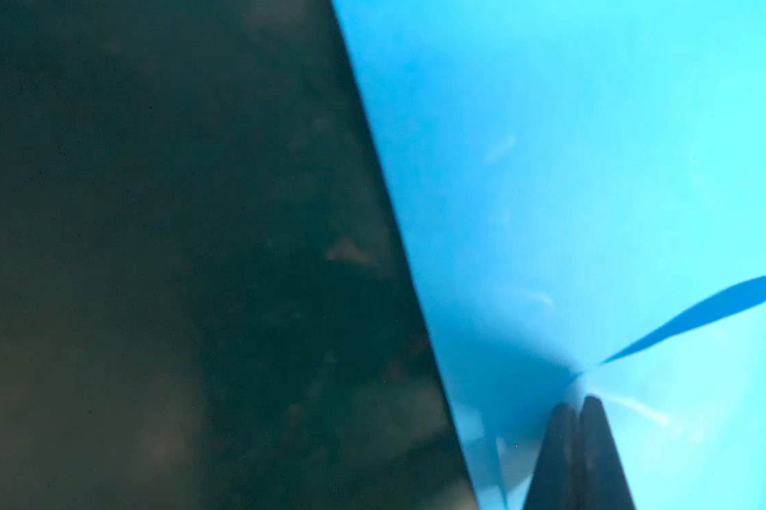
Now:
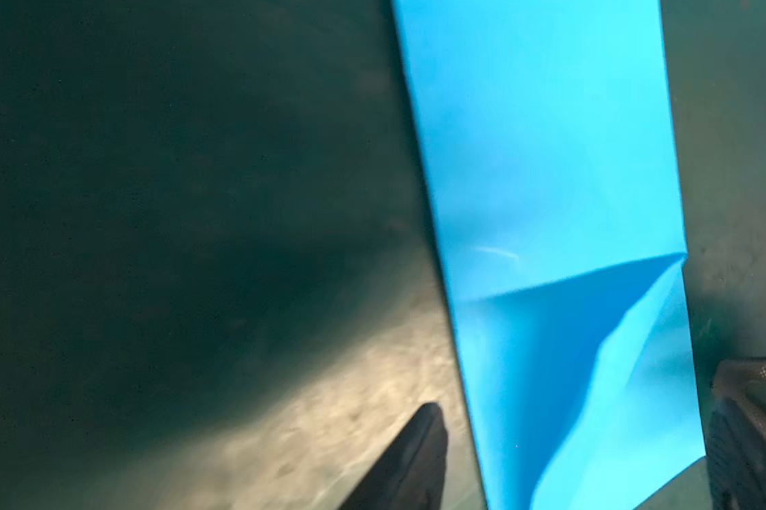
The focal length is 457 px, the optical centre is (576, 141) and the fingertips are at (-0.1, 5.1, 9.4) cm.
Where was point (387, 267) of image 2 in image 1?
[337, 320]
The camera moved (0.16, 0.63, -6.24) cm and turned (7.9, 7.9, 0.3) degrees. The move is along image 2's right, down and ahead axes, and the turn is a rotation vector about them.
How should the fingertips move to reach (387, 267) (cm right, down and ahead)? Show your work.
Match in image 1: (337, 320)
Lens distortion: small
Corrected for the turn = (337, 320) rotated by (-7.9, -7.9, -0.3) degrees = (229, 420)
Shift in x = 229 − 387 = -158 px
Pixels from centre = 229 − 576 = -347 px
Depth = (focal length × move right − pixels from centre × move ahead) / shift = (457 × 0.16 − (-347) × (-6.24)) / (-158) = (73.12 − 2165.28) / (-158) = -2092.16 / (-158) = 13.2 cm
Right of the camera ≈ -5.5 cm
Down from the camera ≈ 3.4 cm
From the fingertips = (right, down, depth) − fingertips = (-5.5, 3.4, 13.2) − (-0.1, 5.1, 9.4) = (-5.4, -1.7, 3.8) cm
Is that point where the fingertips would close? no
